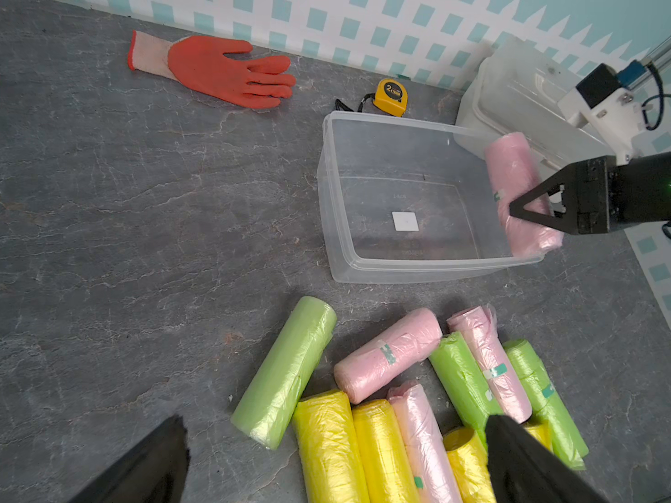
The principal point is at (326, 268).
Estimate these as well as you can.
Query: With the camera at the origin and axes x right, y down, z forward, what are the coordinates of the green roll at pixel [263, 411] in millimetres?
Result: (-64, 128, 284)
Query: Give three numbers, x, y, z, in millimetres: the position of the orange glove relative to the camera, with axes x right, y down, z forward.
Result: (-200, -273, 437)
